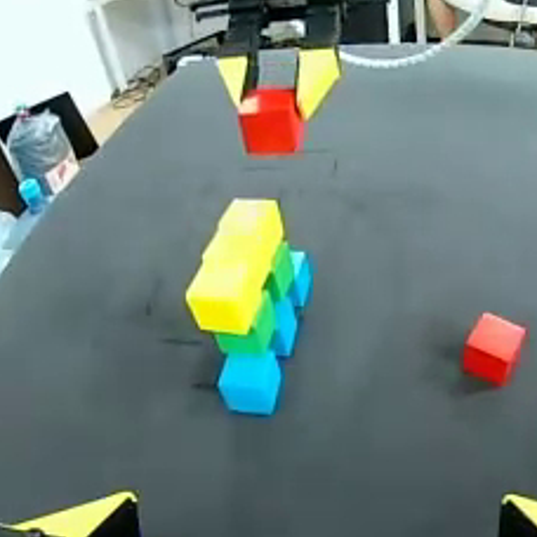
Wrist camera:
Query: If a pointer landed on the red cube at (495, 345) when it was meant for the yellow cube at (224, 297), which direction would correct it, left or right?
A) left
B) right
Result: A
Query: If this photo were rotated a full 360 degrees, would the yellow cube at (224, 297) end up to the left or right of the red cube at (495, 345)?
A) right
B) left
Result: B
